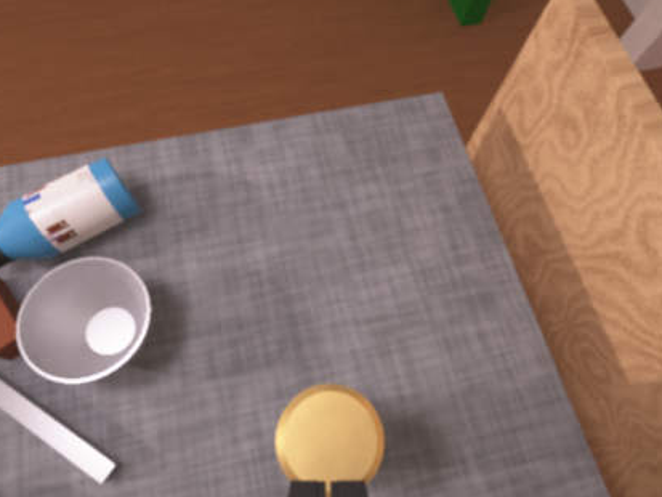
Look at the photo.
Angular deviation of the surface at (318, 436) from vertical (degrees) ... 90
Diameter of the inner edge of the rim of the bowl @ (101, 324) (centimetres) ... 8.8
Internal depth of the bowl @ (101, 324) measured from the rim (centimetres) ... 4.6
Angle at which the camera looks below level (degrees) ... 67
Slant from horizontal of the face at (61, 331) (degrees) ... 52
